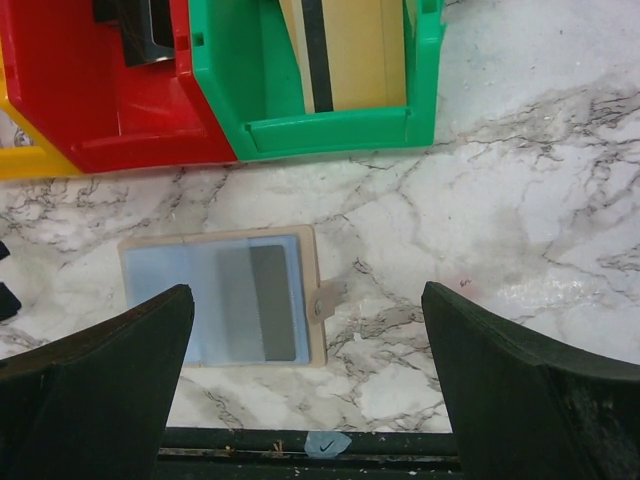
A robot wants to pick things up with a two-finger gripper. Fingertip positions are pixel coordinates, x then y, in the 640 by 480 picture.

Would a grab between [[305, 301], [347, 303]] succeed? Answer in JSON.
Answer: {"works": true}

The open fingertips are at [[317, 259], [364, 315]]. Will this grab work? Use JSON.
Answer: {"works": false, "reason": "slips"}

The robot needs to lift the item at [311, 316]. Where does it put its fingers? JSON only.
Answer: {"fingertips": [[303, 300], [348, 299]]}

